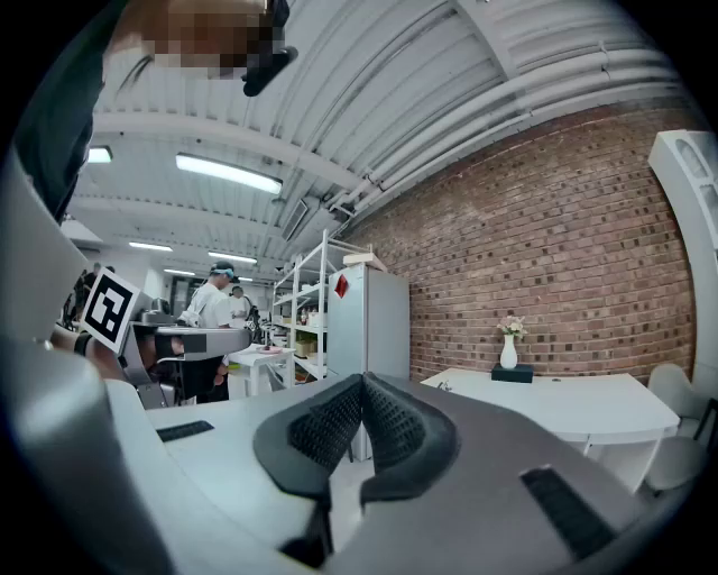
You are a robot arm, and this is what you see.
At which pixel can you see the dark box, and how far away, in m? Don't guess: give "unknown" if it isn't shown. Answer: column 513, row 374, 0.8 meters
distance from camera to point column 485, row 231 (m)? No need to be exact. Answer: I'd say 1.1 meters.
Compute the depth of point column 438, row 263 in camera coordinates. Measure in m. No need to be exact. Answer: Around 1.4 meters.
